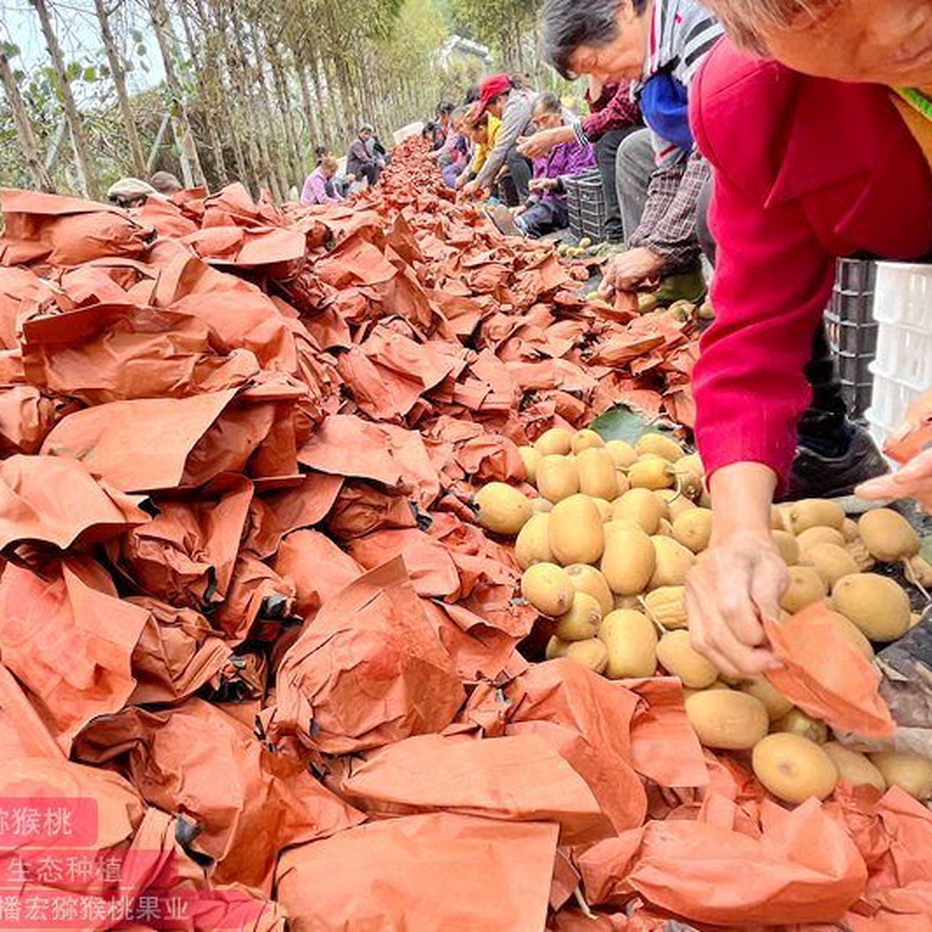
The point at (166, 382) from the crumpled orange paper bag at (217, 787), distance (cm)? 33.3 cm
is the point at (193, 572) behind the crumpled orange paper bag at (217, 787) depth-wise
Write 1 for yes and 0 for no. 1
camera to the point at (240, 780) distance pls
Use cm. 54.6 cm
